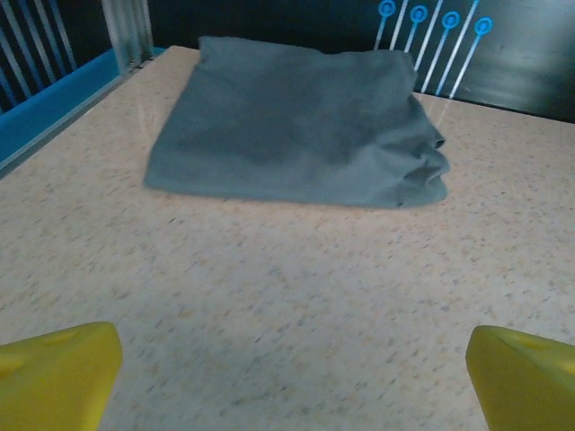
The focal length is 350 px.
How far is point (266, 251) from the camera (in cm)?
23.8
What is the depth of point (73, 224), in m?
0.236
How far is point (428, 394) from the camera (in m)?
0.182
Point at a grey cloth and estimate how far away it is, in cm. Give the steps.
Location: (272, 121)
Edge pixels: (172, 113), (439, 135)
Size in the image = √((439 - 172)² + (135 - 113)²) = 268 px
True size ≈ 23.9 cm
Depth = focal length · true size / size in the image = 350 · 23.9 / 268 = 31.2 cm
